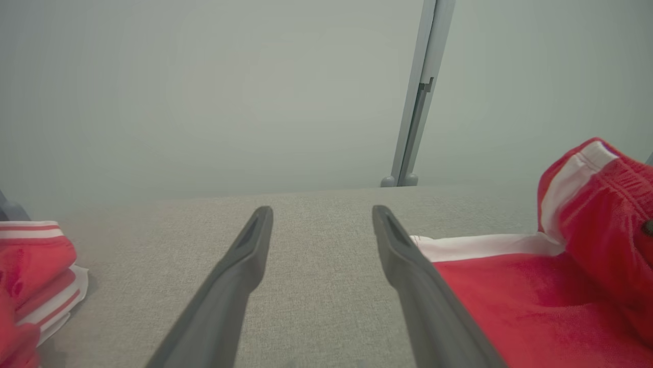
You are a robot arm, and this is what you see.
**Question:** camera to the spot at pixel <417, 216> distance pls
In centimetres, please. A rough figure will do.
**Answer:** 33 centimetres.

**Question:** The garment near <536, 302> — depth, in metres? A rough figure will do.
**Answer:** 0.21 metres.

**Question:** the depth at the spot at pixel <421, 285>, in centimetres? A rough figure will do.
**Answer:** 7 centimetres.

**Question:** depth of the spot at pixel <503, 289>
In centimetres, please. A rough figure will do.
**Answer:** 22 centimetres.

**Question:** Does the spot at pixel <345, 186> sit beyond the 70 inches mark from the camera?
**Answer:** No.

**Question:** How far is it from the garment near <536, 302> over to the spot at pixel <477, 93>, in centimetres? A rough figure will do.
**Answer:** 60 centimetres.

